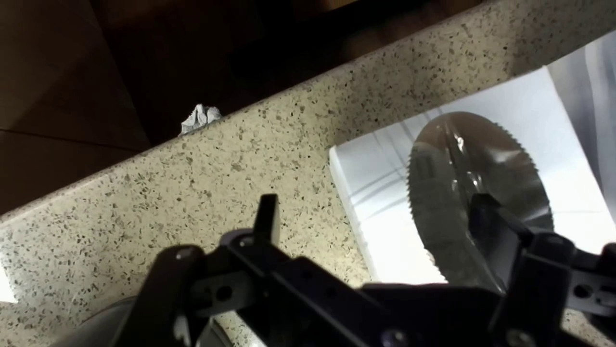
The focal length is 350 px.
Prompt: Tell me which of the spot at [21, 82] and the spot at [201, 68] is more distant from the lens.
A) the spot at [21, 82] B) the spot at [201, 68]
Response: B

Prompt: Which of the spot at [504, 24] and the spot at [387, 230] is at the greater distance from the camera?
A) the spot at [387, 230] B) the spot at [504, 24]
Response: B

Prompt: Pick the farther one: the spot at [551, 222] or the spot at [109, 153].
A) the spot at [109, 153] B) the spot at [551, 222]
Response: A

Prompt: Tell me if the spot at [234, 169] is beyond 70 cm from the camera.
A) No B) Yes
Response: A

